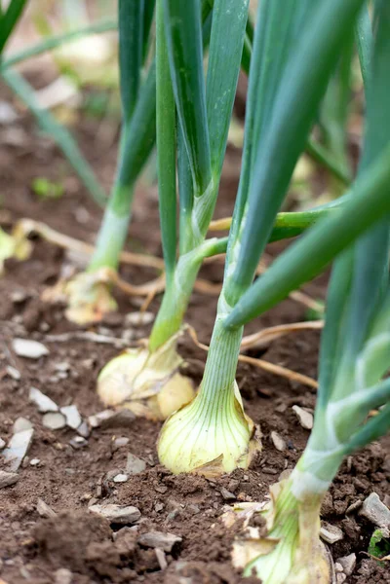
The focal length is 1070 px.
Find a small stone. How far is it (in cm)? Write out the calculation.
Pixel: (117, 513)
Opposite edges: (89, 508), (139, 517)
Size in pixels = √((139 - 89)² + (517 - 508)²) = 51 px
Real size ≈ 3.2 cm
Distance from the camera = focal length × real size / size in pixels = 1070 × 3.2 / 51 = 67.1 cm
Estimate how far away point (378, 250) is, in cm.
55.4
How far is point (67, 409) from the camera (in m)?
0.78
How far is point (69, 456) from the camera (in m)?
0.75
